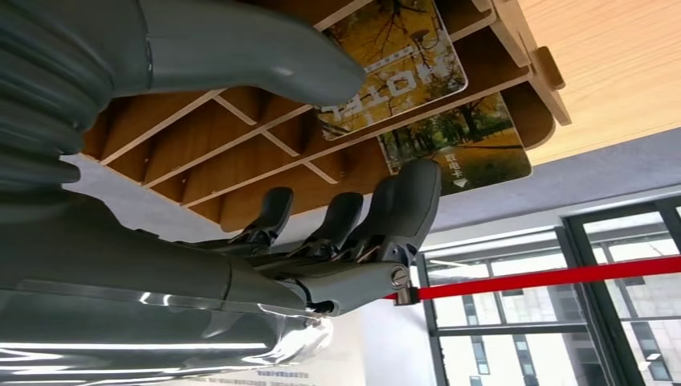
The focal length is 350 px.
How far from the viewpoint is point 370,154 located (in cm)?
19.9
